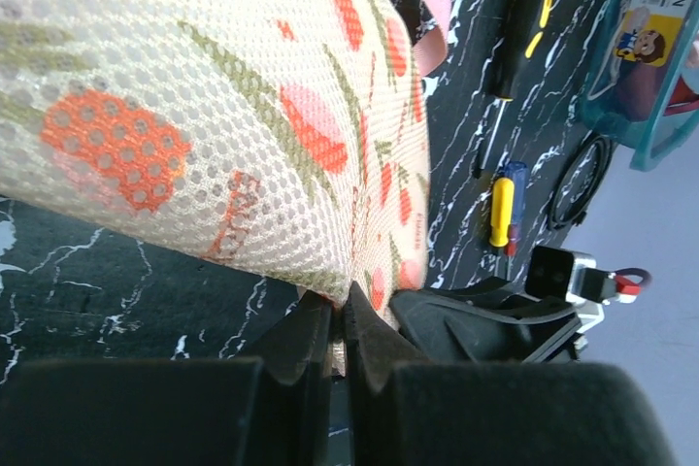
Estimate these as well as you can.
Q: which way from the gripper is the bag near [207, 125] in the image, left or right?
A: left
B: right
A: A
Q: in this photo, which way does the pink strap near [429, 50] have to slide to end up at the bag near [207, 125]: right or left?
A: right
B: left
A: B
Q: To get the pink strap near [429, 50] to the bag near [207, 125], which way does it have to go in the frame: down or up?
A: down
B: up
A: A
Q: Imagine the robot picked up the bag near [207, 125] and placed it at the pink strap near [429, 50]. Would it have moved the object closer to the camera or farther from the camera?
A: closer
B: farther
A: B
